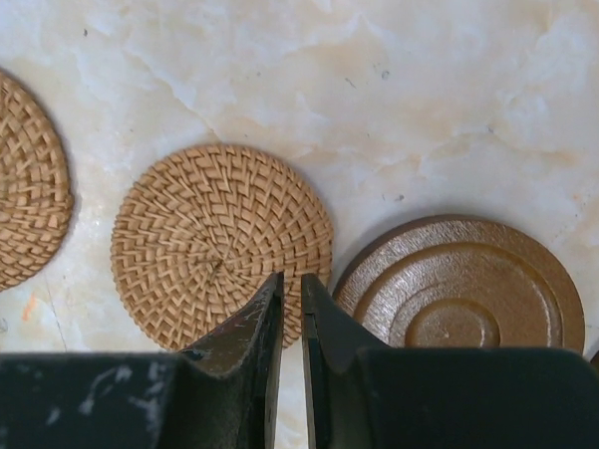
> Checking: how far is point <182, 263> from my camera right now, in mm?
171 mm.
> How far does the camera sit from point <387, 140>, in mm?
162 mm.
> At what distance from the camera does point <345, 209> appear, in mm?
168 mm.
> depth from camera for point <410, 8>
[mm]
153 mm.
> depth of point <301, 212>
[mm]
165 mm.
> What is the distance between the camera and point <56, 249>, in mm?
174 mm.
> Could you estimate how far point <292, 225> is from the camera, in mm?
165 mm.
> What's the length of the vector from point <345, 209> to point <387, 140>, in mm?
34 mm.
